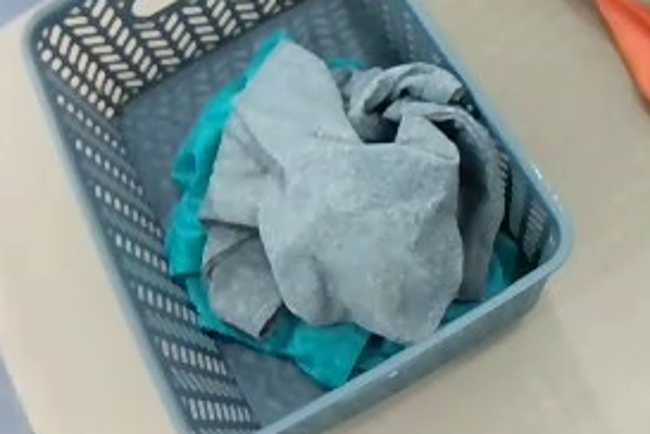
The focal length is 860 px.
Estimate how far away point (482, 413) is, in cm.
51.8
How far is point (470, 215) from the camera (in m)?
0.48
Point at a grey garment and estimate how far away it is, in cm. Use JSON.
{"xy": [332, 222], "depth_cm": 43.3}
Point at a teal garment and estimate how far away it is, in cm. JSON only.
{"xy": [332, 354], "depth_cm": 50.8}
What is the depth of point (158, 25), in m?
0.57
